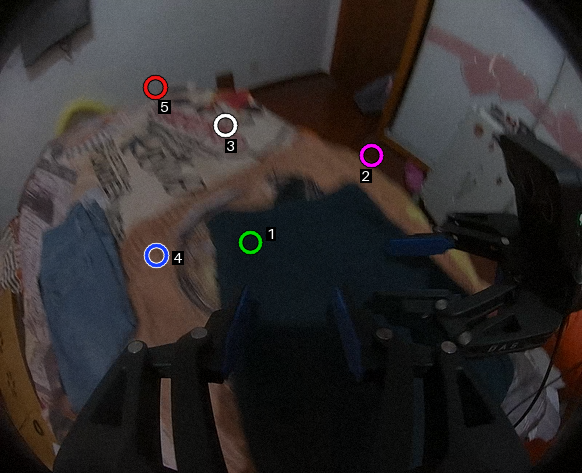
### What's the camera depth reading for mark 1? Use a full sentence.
Mark 1 sits 18.9 cm from the camera.

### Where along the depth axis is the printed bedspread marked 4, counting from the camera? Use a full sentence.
The scene depth at the printed bedspread marked 4 is 22.5 cm.

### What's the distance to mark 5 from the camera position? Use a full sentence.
From the viewpoint of this photo, mark 5 is 91.4 cm away.

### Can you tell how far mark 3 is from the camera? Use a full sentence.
The camera is separated from mark 3 by 37.0 cm.

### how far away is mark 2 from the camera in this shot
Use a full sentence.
The z-distance from the camera to mark 2 is 121.4 cm.

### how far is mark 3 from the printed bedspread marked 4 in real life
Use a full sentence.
The straight-line distance between the printed bedspread marked 4 and mark 3 is 27.3 cm.

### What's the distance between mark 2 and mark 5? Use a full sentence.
The distance from mark 2 to mark 5 is 137.8 cm.

